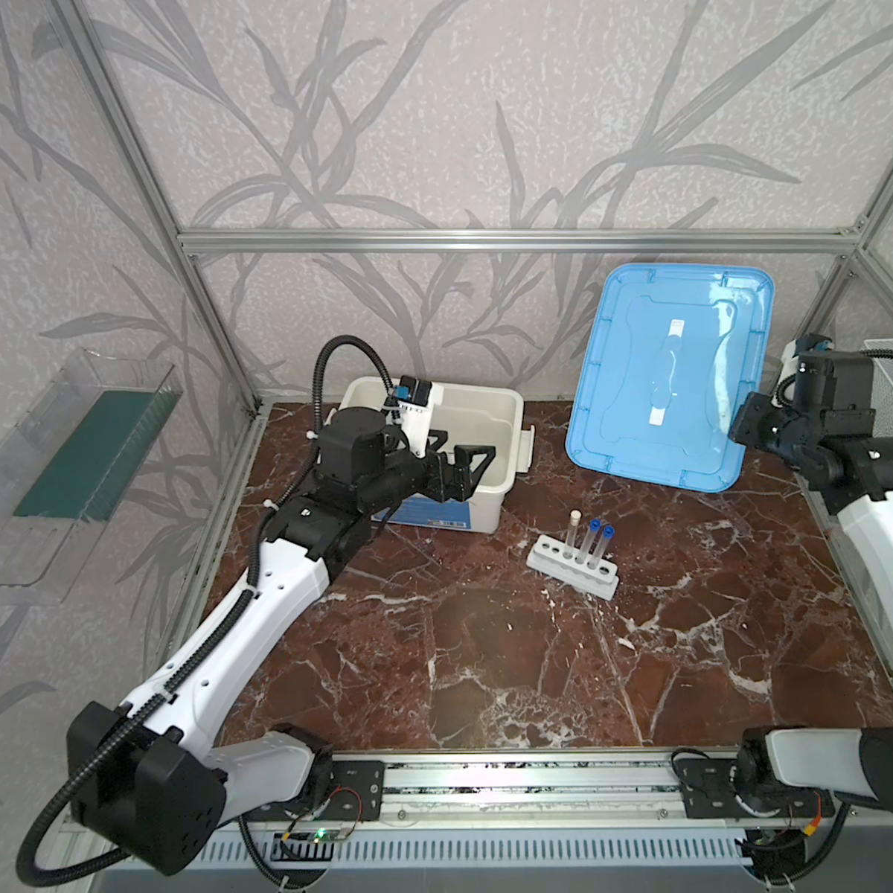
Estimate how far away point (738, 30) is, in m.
0.760
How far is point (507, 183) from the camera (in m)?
0.921
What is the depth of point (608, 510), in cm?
106.3
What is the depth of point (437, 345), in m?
1.189
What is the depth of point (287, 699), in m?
0.843
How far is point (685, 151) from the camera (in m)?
0.882
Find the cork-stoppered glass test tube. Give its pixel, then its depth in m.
(577, 516), 0.864 m
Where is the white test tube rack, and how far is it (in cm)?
(597, 575), 92.2 cm
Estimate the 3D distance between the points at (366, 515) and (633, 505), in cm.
64.8
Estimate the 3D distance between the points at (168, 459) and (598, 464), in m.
0.761
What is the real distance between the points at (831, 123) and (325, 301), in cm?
91.9
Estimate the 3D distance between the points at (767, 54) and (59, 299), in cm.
104.2
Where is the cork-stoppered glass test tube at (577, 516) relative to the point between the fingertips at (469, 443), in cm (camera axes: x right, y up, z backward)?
16.6, -11.4, -12.0
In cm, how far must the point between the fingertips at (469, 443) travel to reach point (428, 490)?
10.5
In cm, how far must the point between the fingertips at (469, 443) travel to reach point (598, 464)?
21.0
